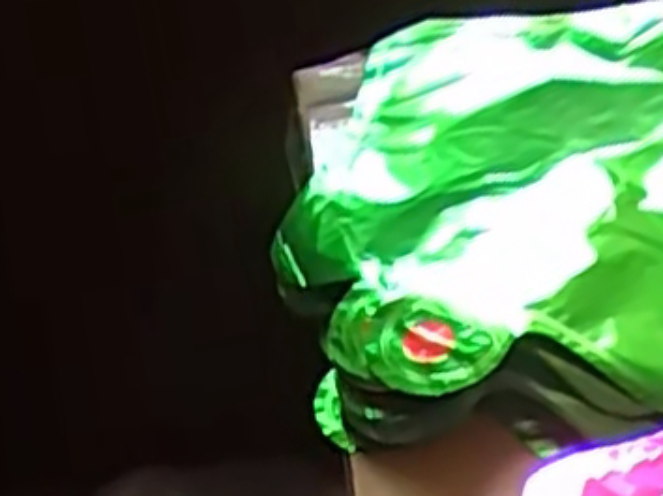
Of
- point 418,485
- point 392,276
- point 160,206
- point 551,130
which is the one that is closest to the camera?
point 418,485

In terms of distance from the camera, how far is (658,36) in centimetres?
53.3

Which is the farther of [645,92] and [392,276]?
[645,92]

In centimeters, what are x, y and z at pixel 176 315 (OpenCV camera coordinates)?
(-12.2, 5.4, 96.3)

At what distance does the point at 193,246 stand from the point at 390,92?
36.4 centimetres

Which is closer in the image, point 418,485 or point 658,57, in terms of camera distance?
point 418,485

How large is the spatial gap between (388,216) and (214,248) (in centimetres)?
45.1

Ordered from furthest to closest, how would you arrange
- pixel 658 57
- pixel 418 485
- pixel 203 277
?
pixel 203 277 → pixel 658 57 → pixel 418 485

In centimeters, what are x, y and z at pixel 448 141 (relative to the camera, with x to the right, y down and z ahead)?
(4.7, -4.3, 47.9)

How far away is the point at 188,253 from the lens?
2.885 feet

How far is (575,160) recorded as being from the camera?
1.477 feet

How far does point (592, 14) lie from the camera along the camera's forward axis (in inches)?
21.30

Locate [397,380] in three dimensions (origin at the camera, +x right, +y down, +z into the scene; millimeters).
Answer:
(20, 40, 362)

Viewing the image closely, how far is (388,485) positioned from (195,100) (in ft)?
1.227

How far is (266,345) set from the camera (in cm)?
104.2

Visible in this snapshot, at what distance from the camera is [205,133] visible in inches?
28.57

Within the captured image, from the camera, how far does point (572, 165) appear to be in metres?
0.447

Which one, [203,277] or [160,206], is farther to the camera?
[203,277]

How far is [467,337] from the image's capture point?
367 mm

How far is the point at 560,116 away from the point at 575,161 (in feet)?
0.111

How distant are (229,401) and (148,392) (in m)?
0.082

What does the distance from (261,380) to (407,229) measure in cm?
69.0

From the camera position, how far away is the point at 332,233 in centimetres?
43.5
